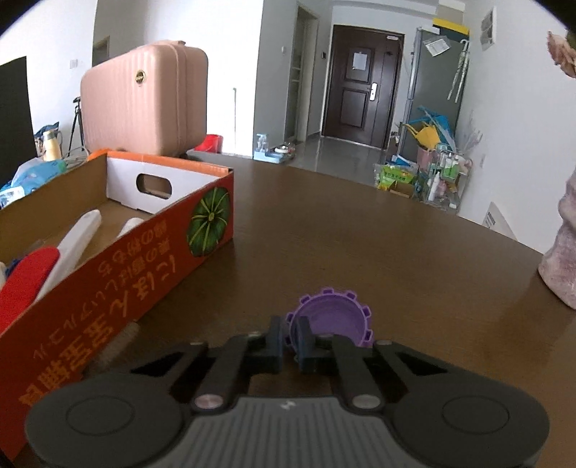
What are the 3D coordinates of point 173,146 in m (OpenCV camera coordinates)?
(-0.209, -0.206, 0.418)

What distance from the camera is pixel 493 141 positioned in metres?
1.073

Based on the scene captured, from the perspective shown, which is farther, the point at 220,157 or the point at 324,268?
the point at 220,157

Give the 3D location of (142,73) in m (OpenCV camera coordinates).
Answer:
(-0.246, -0.312, 0.313)

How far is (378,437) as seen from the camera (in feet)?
0.143

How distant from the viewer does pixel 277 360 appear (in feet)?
0.290

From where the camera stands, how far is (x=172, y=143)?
1.355 ft

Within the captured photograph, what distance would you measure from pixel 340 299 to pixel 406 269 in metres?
0.124

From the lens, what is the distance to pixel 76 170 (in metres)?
0.242

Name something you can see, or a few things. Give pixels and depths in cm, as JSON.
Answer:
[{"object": "table", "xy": [396, 252], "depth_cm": 26.9}, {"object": "purple cap", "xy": [333, 317], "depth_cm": 15.7}]

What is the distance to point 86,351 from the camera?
4.80 inches

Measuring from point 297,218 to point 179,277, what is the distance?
15.7 cm

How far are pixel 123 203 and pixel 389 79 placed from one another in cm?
456.6

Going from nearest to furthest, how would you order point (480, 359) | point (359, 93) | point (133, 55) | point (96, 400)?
point (96, 400)
point (480, 359)
point (133, 55)
point (359, 93)

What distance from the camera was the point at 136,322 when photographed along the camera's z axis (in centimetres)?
16.9

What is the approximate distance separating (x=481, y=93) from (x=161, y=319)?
7.419 ft

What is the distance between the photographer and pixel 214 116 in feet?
8.356

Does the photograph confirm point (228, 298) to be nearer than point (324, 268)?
Yes
